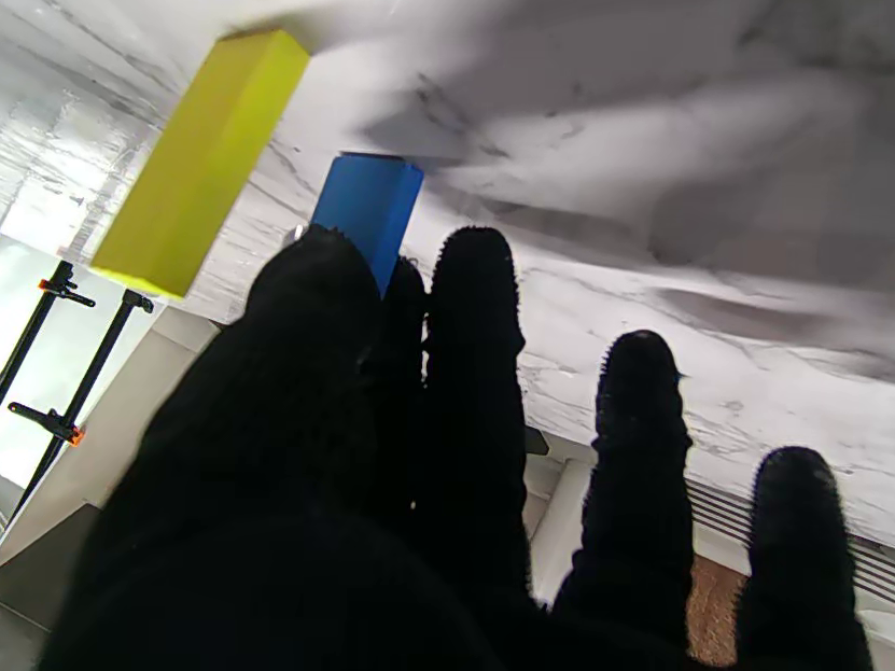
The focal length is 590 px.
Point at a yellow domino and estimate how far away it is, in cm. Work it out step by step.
Position in the image: (220, 128)
Endpoints: (133, 287), (273, 31)
Apparent size = sqrt((273 - 133)^2 + (287 - 31)^2) = 292 px
Real size ≈ 4.3 cm
Depth = focal length * real size / apparent size = 590 * 4.3 / 292 = 8.7 cm
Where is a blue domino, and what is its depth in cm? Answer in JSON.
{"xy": [373, 182], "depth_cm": 11.5}
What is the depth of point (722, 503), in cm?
54.8
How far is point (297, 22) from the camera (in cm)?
8.5
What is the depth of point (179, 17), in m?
0.096
